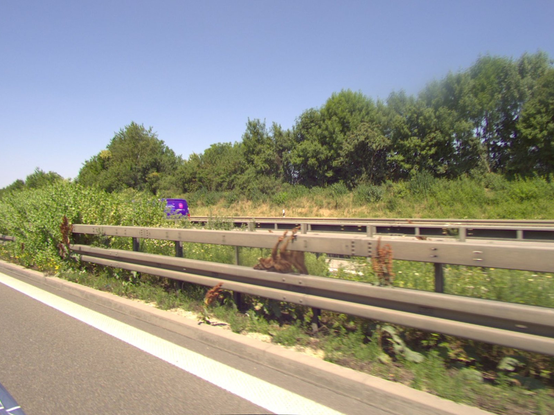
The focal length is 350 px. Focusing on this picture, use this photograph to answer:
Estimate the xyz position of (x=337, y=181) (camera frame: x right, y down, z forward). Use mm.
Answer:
(5891, -2510, 34410)

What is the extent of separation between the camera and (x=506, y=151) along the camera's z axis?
26.1 metres

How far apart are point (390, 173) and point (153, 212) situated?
25.0 meters

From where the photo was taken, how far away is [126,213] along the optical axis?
364 inches

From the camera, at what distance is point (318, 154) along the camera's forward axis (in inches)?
1311

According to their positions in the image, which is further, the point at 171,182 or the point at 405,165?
the point at 171,182

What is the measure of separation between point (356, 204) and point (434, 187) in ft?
19.7

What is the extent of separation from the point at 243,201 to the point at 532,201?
25.4 m

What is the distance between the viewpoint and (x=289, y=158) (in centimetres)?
3617

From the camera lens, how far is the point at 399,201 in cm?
2670

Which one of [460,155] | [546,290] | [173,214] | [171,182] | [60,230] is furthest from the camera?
[171,182]

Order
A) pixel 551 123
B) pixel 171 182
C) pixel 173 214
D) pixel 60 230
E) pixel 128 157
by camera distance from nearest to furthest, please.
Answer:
pixel 60 230, pixel 173 214, pixel 551 123, pixel 171 182, pixel 128 157

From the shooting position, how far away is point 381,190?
28.6m

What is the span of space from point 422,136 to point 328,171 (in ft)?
28.8

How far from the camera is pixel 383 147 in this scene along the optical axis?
94.5 ft

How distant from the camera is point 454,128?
26531 mm

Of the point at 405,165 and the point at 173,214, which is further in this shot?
the point at 405,165

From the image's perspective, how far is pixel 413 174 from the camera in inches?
1184

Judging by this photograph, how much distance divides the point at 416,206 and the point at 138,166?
175ft

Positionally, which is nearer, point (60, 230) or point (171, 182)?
point (60, 230)

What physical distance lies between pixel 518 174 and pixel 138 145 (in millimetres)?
58661

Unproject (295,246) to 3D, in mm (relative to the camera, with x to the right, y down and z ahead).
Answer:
(211, 430, 3935)

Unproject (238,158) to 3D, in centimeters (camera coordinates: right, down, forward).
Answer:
(-462, -570, 4124)
